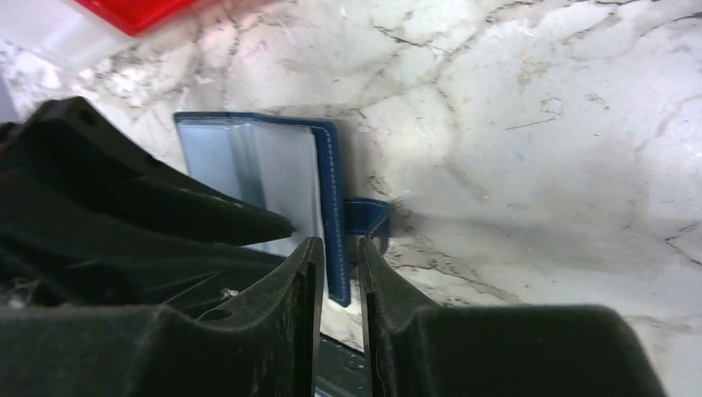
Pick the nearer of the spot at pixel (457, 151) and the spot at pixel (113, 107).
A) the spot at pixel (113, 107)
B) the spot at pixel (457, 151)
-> B)
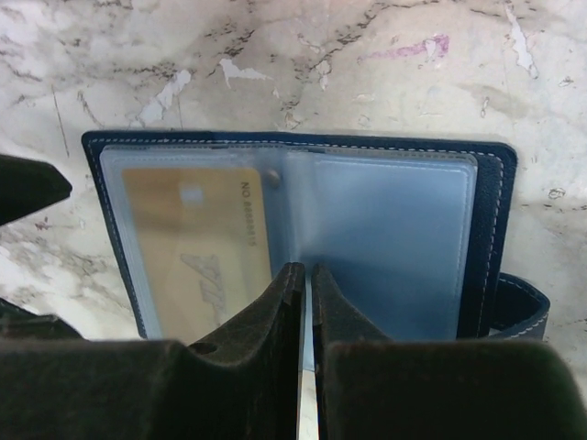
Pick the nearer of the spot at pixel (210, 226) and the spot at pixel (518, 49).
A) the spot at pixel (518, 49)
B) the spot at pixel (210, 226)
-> A)
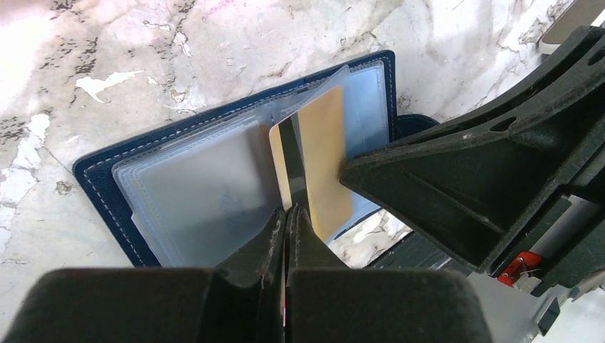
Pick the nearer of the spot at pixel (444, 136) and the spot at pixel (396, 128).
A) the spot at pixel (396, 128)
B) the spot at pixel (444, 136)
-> B)
